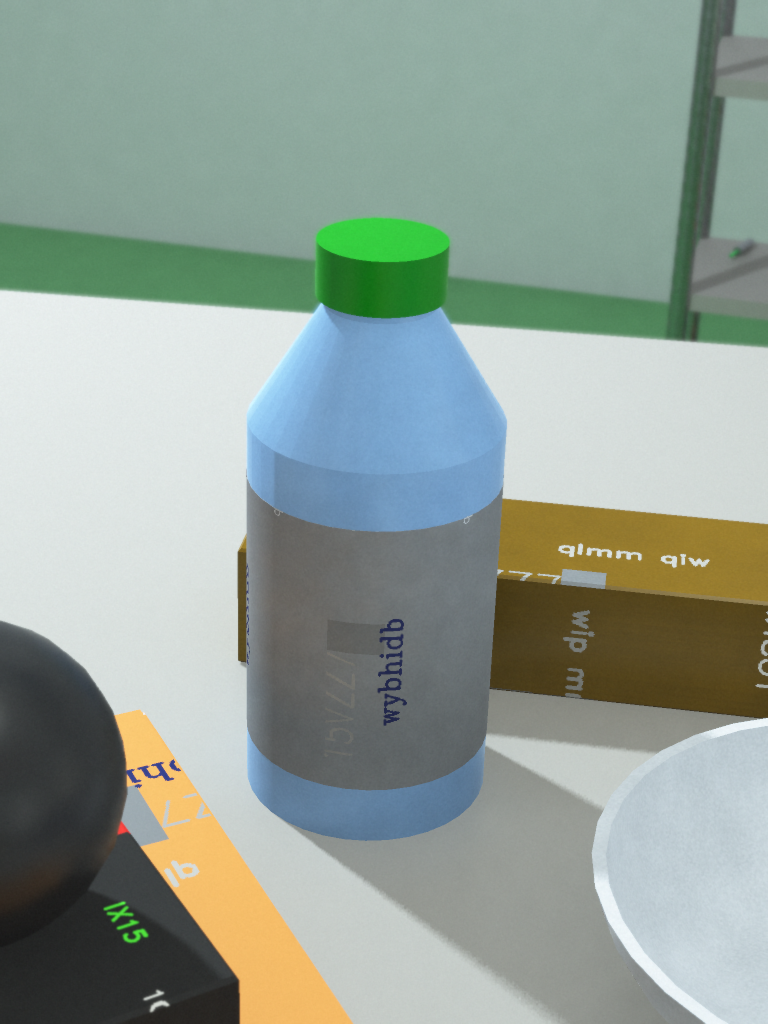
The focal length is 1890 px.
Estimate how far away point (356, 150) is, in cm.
319.8
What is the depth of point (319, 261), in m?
0.418
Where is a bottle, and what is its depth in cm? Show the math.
Position in the image: (372, 548)
Edge pixels: (369, 840), (380, 218)
Size in pixels = sqrt((380 - 369)^2 + (840 - 218)^2) = 622 px
True size ≈ 14.9 cm
Depth = focal length * true size / size in pixels = 1890 * 14.9 / 622 = 45.3 cm
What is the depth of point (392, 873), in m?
0.449
